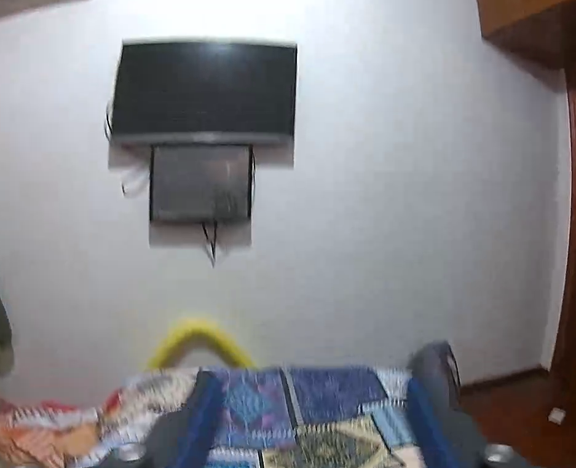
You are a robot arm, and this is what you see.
### For this image, is pixel (441, 151) less than 0.8 m away from the camera?
Options: No | Yes
No

### Please tell me the depth of the yellow headrest at (199, 335) as seen from the camera.
Options: 2.08 m | 1.48 m
1.48 m

### Depth-wise, which is further back, pixel (467, 175) or pixel (459, 438)?
Options: pixel (459, 438) | pixel (467, 175)
pixel (467, 175)

### distance from camera to the wall TV at (205, 93)?
Options: 0.99 m | 1.96 m | 1.40 m
1.40 m

### Please report the distance between the lens and pixel (41, 136).
Options: 2.62 m | 1.32 m
1.32 m

### What's the distance to pixel (473, 29) from the camera position?
Options: 1.71 m | 0.79 m | 0.36 m
1.71 m

### Which one is deeper in the image, pixel (559, 456) or pixel (528, 255)?
Options: pixel (528, 255) | pixel (559, 456)
pixel (528, 255)

